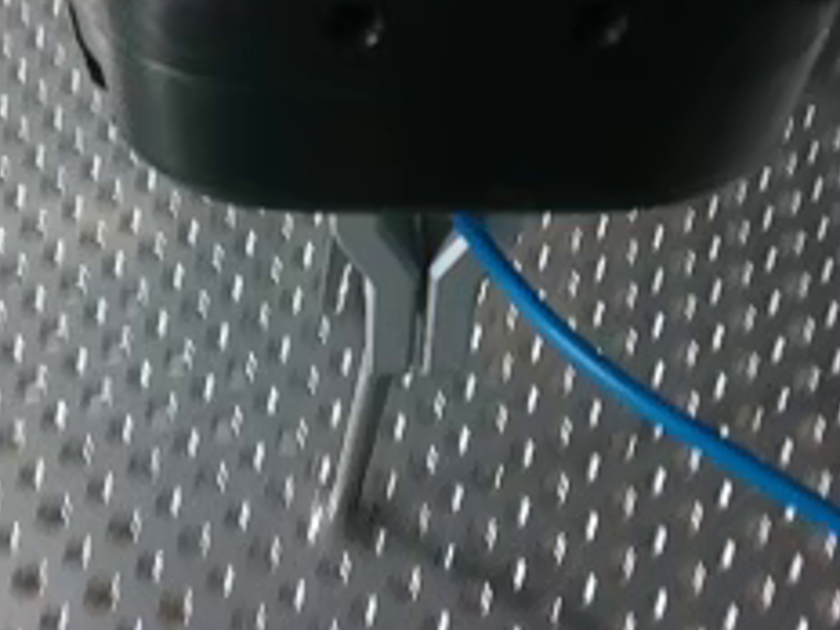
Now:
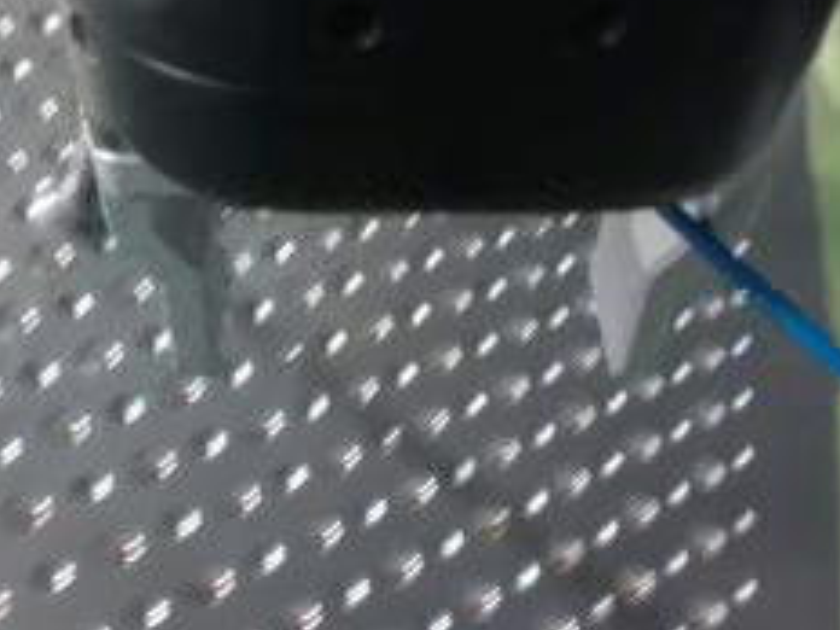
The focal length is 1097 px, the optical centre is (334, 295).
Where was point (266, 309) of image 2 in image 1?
[519, 580]
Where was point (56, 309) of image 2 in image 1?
[348, 627]
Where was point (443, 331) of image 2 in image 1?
[680, 559]
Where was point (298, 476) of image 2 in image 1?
out of view
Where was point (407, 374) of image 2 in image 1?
[655, 610]
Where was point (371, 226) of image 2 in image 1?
[594, 467]
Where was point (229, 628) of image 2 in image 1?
out of view
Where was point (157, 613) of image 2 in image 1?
out of view
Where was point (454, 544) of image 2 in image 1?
out of view
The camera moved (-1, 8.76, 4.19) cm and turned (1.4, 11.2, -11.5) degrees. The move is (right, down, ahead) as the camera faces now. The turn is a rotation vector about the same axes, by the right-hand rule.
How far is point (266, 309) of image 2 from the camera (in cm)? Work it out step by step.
In image 1: (519, 580)
Lens distortion: small
With the camera's turn undone = (519, 580) rotated by (-1.4, -11.2, 11.5) degrees = (242, 616)
Disparity in y = 616 - 309 = 307 px
Pixels from centre = 616 - 295 = 321 px
Depth = (focal length * move down - pixels from centre * move ahead) / disparity = (1097 * 8.76 - 321 * 4.19) / 307 = (9609.72 - 1344.99) / 307 = 8264.73 / 307 = 26.9 cm
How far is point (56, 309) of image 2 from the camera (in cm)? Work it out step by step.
In image 1: (348, 627)
Lens distortion: small
With the camera's turn undone = (348, 627) rotated by (-1.4, -11.2, 11.5) degrees = (60, 638)
Disparity in y = 638 - 309 = 329 px
Pixels from centre = 638 - 295 = 343 px
Depth = (focal length * move down - pixels from centre * move ahead) / disparity = (1097 * 8.76 - 343 * 4.19) / 329 = (9609.72 - 1437.17) / 329 = 8172.55 / 329 = 24.8 cm
